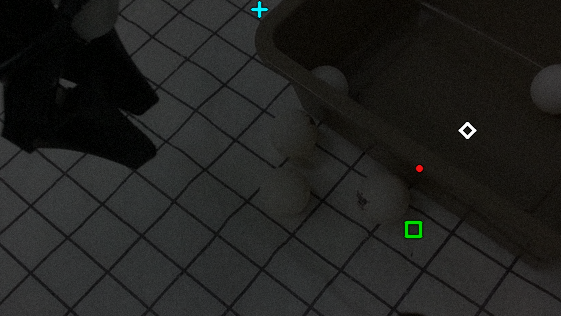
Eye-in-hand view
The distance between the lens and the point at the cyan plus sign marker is 557 mm.
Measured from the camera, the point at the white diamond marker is 470 mm away.
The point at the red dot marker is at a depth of 381 mm.
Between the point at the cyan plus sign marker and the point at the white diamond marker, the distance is 210 mm.
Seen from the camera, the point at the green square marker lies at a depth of 428 mm.
